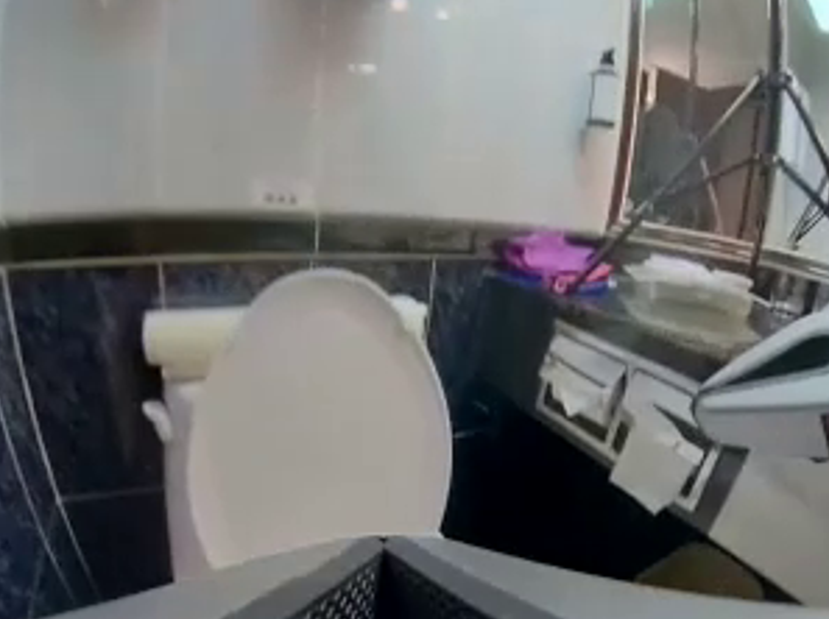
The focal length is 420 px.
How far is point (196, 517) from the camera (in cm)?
44.5
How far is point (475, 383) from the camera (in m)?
0.905
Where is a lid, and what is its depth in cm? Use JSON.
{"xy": [319, 422], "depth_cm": 51.4}
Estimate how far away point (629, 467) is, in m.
0.547
